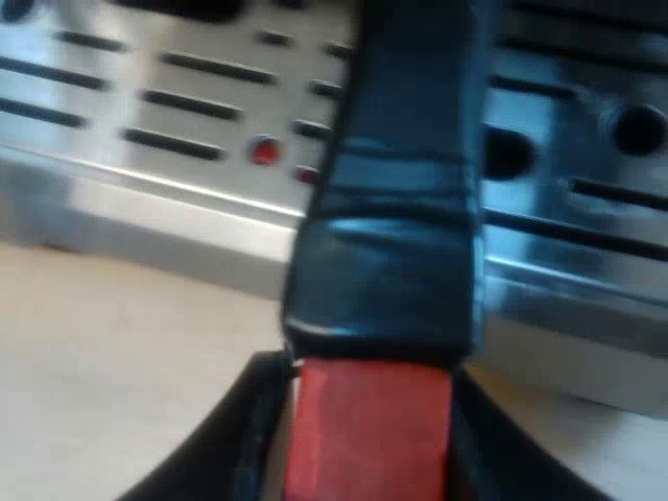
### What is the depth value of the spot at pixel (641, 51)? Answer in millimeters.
It's roughly 214 mm from the lens.

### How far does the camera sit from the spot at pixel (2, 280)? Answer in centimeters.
That's 26.4 cm.

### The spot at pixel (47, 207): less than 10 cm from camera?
nope

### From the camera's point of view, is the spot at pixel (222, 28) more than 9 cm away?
yep

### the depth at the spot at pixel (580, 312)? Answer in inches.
I'd say 7.3 in.

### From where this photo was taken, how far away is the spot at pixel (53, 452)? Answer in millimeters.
Somewhere near 237 mm.

